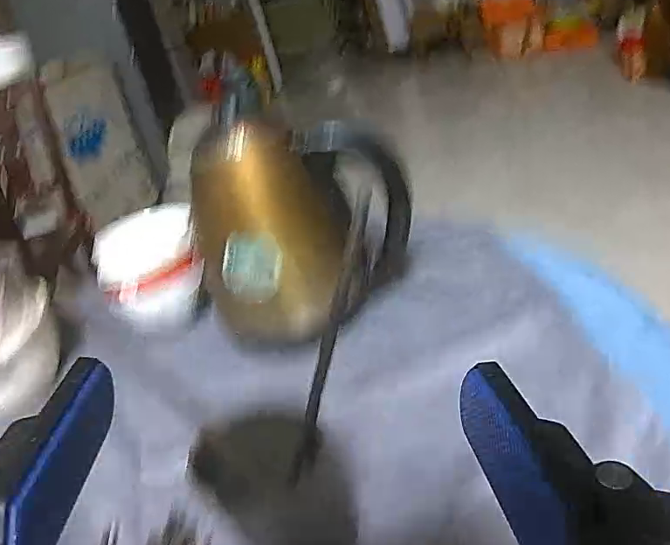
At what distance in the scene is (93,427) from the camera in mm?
99

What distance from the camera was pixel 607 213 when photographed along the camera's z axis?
1653 mm

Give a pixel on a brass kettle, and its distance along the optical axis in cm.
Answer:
[264,231], 45.0 cm

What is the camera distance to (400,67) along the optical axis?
13.405ft

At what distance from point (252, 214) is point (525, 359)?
10.13 inches

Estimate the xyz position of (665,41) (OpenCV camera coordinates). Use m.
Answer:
(1.890, -1.210, 2.390)

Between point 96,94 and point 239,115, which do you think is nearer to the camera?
point 239,115

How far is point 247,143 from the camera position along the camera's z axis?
0.436m

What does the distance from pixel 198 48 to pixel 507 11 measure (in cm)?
252.8

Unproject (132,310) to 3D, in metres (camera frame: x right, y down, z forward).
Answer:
(-0.211, 0.042, 0.536)

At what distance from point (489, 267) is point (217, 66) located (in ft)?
12.976

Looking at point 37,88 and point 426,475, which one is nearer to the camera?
point 426,475

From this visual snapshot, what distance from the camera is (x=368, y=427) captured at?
0.403 m

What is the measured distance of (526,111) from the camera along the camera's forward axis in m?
2.609

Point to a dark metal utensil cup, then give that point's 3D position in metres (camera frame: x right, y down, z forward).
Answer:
[272,485], at (-0.031, 0.116, 0.276)

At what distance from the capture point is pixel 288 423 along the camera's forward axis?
0.308 m

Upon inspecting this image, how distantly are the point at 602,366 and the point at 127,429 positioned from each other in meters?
0.407

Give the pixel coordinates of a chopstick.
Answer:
(329,345)

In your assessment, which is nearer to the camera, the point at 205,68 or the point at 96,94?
the point at 96,94

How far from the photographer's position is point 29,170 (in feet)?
4.785
